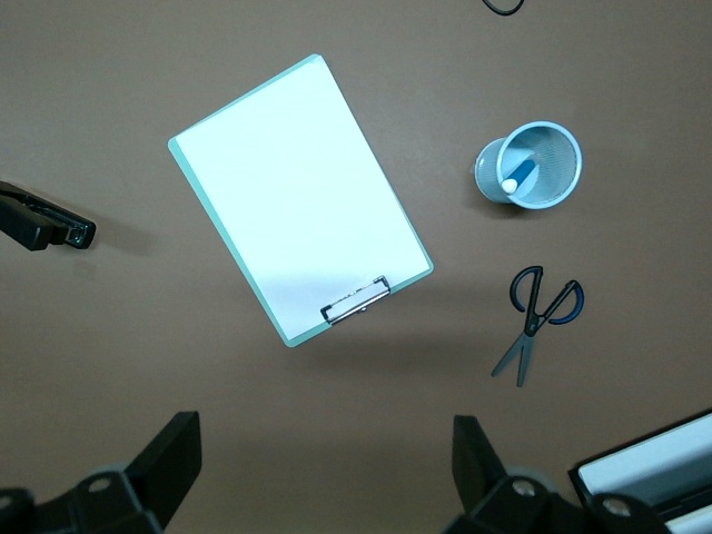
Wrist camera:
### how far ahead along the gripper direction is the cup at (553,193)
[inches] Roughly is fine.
Roughly 13 inches ahead of the tips.

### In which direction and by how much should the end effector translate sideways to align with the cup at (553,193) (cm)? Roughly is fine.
Probably 23 centimeters to the right.

